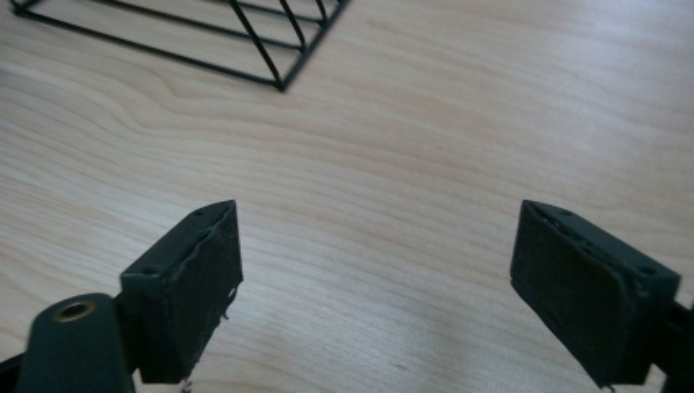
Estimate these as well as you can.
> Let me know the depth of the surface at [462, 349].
approximately 0.125 meters
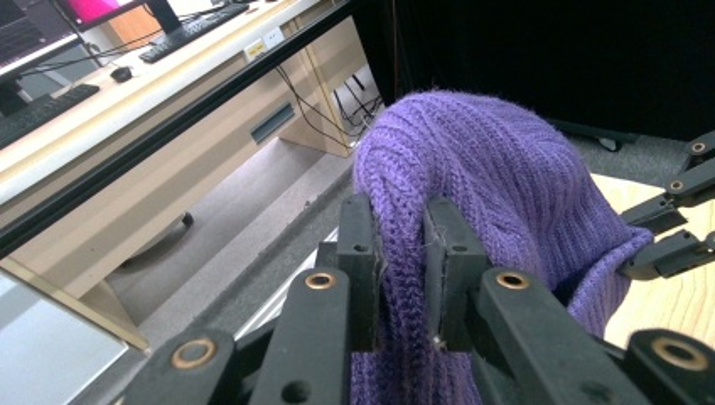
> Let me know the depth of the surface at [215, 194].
approximately 1.856 meters
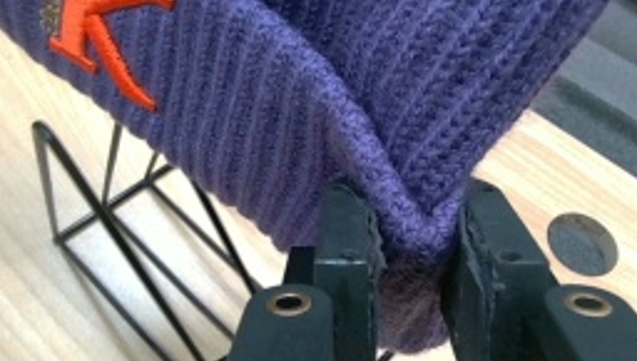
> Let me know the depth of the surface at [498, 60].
approximately 0.071 meters
